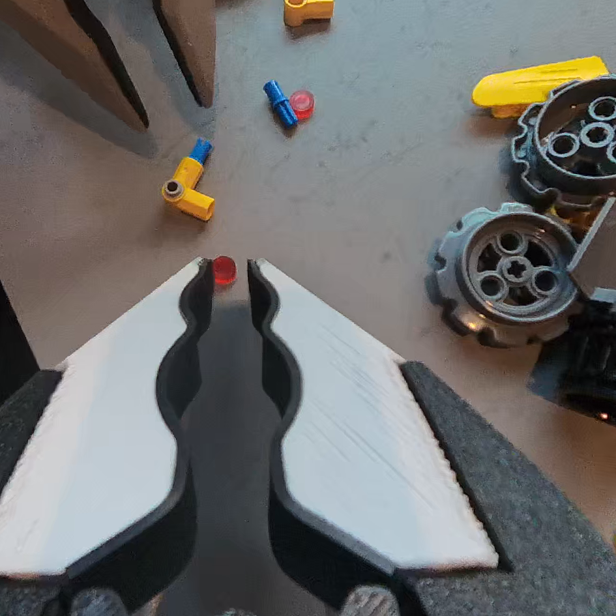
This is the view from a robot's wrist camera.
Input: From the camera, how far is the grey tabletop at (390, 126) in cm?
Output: 17.1 cm
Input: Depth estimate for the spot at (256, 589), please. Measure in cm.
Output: 13.9 cm
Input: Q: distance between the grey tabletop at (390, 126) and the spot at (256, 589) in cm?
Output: 14.1 cm
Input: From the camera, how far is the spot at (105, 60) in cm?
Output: 12.5 cm
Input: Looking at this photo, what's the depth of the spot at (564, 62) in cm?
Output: 17.1 cm
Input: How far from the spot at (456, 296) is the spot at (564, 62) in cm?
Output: 8.2 cm
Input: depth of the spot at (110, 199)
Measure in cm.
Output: 16.2 cm
